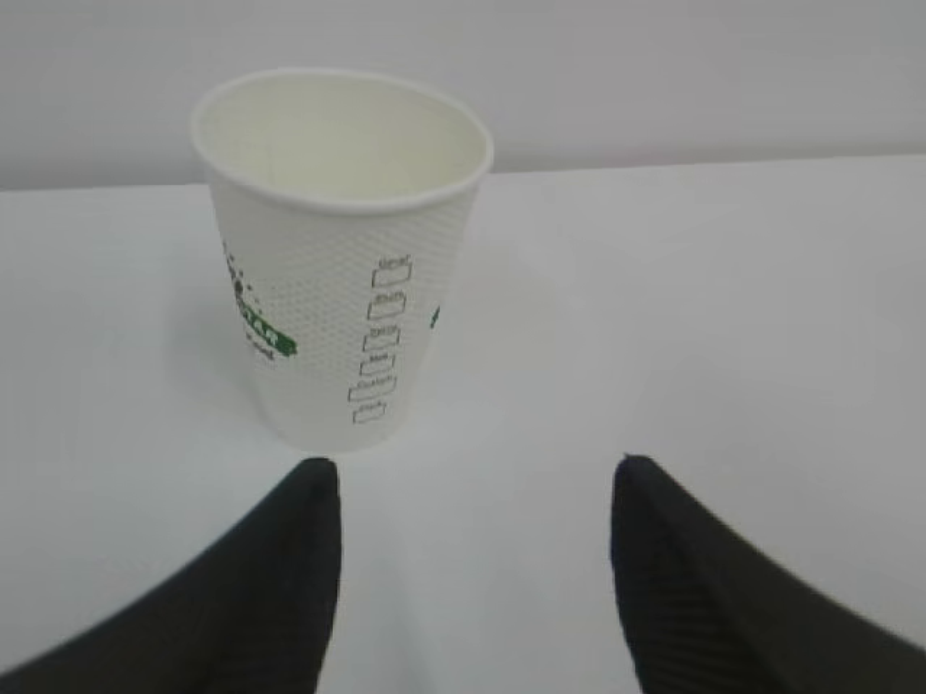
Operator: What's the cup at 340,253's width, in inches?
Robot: 2.9in
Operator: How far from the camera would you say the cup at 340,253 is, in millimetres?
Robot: 187mm
